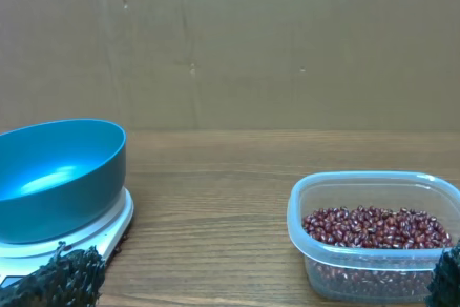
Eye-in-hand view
Input: For the blue bowl located at (19,166) to come early in a sideways sweep across the picture, which side should the sweep start on, left or right?
Output: left
Input: Were the blue bowl located at (19,166) exchanged with an item placed at the very middle of the picture, in which direction, right or left, would the blue bowl located at (19,166) be carried?
Output: right
